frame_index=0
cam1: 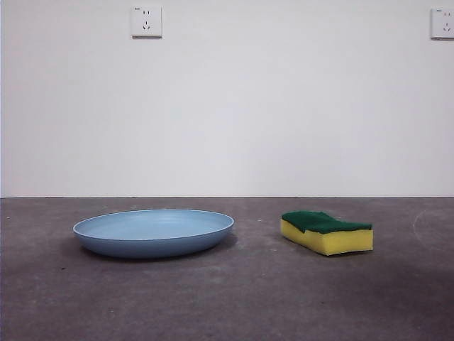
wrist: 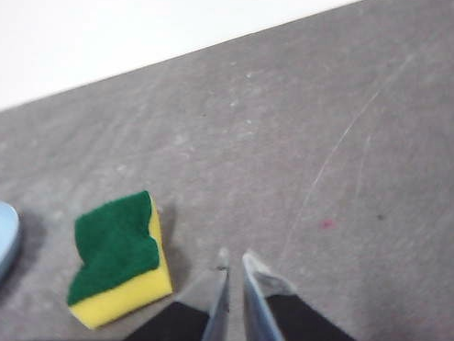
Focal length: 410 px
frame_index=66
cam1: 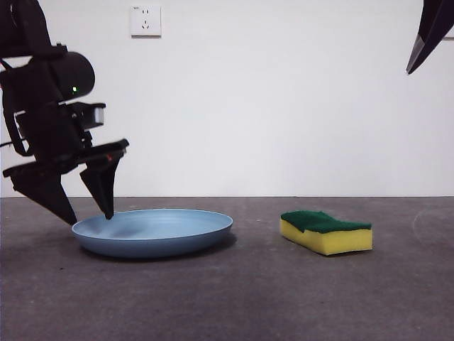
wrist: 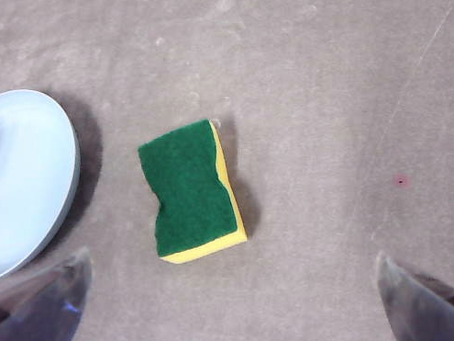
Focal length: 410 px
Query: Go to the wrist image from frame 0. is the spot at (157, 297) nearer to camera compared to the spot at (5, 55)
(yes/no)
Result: yes
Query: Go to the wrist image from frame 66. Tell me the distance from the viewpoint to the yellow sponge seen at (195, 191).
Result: approximately 32 centimeters
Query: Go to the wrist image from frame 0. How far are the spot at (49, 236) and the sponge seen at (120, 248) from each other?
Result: approximately 15 centimeters
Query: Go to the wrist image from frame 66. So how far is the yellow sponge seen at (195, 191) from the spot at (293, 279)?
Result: approximately 10 centimeters
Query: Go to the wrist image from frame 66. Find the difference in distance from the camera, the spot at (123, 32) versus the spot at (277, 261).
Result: approximately 14 centimeters
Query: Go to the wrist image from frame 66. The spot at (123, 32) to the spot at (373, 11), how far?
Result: approximately 26 centimeters
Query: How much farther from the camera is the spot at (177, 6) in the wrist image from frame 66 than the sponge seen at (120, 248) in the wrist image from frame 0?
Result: 13 centimeters
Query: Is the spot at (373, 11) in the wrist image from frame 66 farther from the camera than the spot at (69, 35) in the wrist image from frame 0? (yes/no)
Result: no
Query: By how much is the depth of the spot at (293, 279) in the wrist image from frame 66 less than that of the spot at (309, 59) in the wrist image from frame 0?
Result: 26 centimeters
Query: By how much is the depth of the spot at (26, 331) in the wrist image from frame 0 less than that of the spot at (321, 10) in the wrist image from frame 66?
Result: 6 centimeters
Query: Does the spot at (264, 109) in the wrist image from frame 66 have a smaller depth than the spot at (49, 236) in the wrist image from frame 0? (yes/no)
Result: yes
